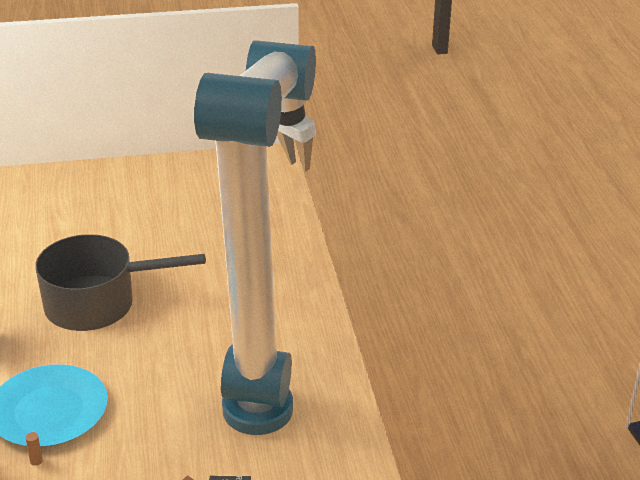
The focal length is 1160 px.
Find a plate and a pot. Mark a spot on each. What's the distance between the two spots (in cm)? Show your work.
Plate: pixel (51, 404), depth ~ 229.1 cm
Pot: pixel (90, 270), depth ~ 262.6 cm
Offset across the image ~ 25.6 cm
Depth offset = 262.6 - 229.1 = 33.5 cm
Straight-line distance = sqrt(offset across the image**2 + depth offset**2) = sqrt(25.6**2 + 33.5**2) = 42.2 cm
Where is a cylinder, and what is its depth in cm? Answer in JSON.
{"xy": [34, 448], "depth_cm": 213.8}
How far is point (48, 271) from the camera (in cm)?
255.7
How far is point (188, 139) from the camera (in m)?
3.072
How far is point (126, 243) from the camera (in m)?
2.744
